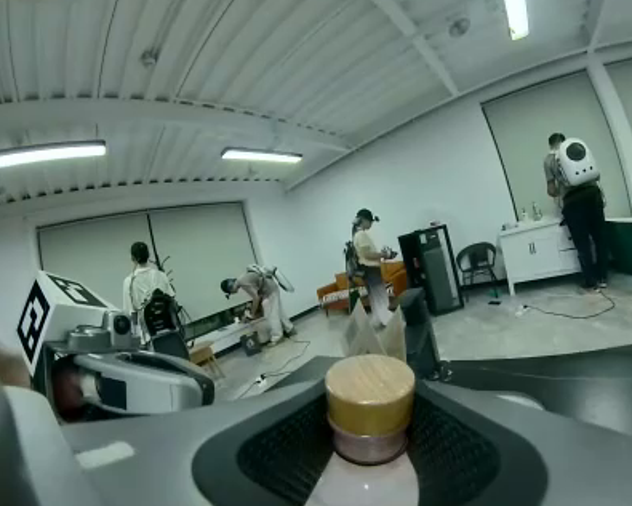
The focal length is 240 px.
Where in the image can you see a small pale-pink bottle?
(359,501)

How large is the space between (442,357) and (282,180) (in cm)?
456.3

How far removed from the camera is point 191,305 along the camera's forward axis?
394.3 centimetres

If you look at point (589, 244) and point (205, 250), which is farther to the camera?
point (205, 250)

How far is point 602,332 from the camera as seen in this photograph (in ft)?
2.761

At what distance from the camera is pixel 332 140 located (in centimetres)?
355.8

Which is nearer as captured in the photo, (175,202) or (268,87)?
(268,87)

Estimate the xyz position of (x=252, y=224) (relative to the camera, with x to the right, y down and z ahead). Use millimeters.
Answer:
(-1210, -525, 4664)

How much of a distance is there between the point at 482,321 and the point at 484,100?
9.413 ft

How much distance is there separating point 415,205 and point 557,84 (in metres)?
2.628

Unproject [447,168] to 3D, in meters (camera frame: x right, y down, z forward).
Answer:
(1.755, -1.204, 2.921)

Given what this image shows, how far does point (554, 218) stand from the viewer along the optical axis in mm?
1777

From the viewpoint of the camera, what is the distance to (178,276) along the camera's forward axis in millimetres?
3871

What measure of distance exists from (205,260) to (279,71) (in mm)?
3161

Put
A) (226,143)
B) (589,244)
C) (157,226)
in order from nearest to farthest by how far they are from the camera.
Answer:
(589,244), (226,143), (157,226)

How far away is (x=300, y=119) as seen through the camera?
2986 millimetres

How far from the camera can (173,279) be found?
381.7cm

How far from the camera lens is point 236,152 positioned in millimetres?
2731
